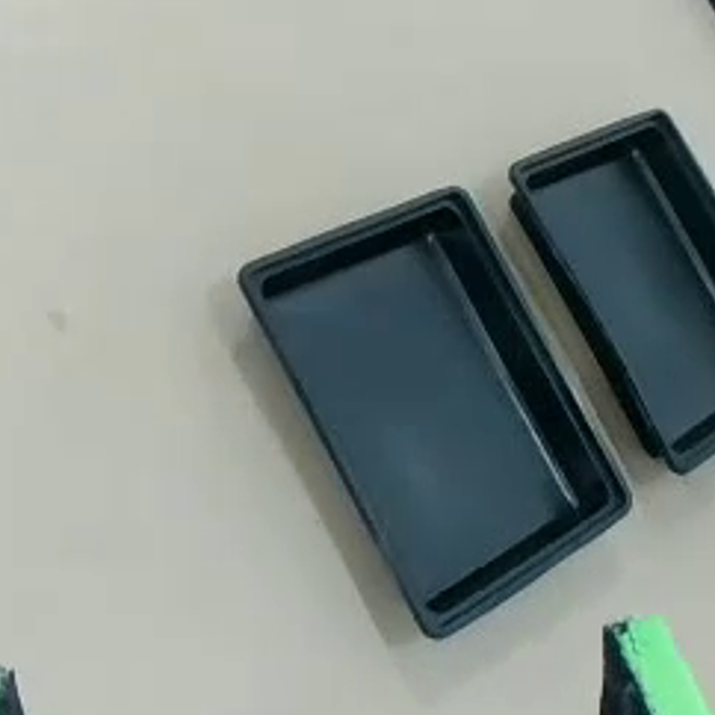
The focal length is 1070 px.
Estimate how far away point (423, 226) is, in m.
0.541
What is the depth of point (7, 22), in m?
0.499
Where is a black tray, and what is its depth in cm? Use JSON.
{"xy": [477, 471], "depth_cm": 52.3}
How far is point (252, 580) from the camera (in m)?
0.463
